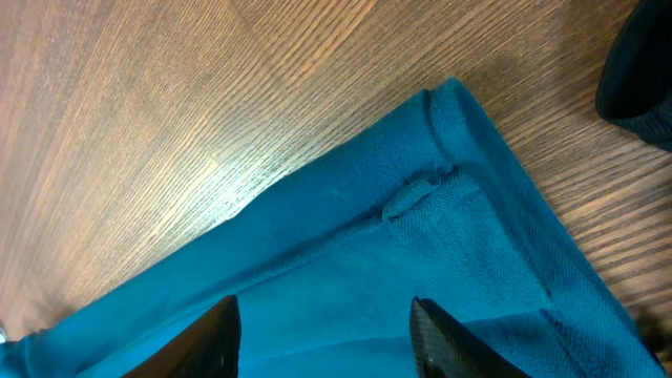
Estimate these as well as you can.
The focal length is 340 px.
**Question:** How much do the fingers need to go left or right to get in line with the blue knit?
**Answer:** 0.031 m right.

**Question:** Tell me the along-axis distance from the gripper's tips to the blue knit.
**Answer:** 0.047 m.

